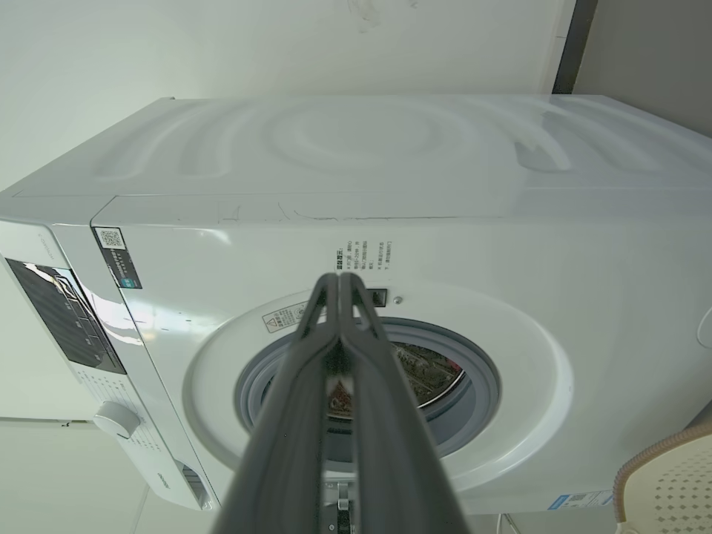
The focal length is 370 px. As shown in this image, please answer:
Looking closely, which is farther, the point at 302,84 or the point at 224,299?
the point at 302,84

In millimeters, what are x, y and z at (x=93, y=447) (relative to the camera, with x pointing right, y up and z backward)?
(-1015, -700, -1342)

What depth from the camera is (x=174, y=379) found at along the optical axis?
1.340 ft

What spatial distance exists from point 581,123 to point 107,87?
3.008 feet

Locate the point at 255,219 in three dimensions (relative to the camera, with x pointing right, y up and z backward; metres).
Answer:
(-0.082, 0.039, -0.294)

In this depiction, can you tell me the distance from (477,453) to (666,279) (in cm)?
36.6

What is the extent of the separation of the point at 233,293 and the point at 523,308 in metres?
0.27

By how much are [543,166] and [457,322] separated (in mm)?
189

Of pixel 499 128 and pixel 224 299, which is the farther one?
pixel 499 128

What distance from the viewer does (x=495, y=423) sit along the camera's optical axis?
0.52 meters

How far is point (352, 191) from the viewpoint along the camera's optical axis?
335 mm

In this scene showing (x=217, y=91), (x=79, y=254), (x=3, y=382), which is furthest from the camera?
(x=3, y=382)

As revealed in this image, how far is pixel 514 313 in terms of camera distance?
0.39m

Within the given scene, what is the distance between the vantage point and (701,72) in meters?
0.52

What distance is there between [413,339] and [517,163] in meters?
0.22

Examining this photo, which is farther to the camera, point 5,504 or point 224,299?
point 5,504

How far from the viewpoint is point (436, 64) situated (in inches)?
30.71

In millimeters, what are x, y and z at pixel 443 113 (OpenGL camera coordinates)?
(141, 247, -592)

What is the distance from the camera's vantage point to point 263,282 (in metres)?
0.33

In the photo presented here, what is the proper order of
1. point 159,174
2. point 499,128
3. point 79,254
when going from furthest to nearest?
1. point 499,128
2. point 159,174
3. point 79,254

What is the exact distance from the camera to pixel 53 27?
68.3 centimetres

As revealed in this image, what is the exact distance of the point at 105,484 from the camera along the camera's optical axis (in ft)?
4.00

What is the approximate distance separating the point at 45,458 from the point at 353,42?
5.831 feet
